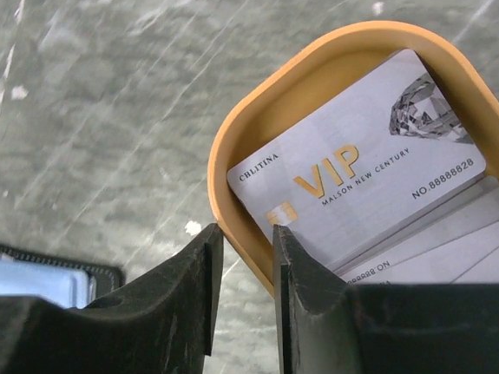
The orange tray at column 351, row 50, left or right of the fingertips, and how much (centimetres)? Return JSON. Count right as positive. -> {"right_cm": 4}
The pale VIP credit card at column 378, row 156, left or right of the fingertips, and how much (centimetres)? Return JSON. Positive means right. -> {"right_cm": 5}
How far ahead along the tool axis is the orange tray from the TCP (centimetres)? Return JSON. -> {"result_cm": 5}
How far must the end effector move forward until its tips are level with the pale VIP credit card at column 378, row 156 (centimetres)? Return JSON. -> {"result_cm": 2}
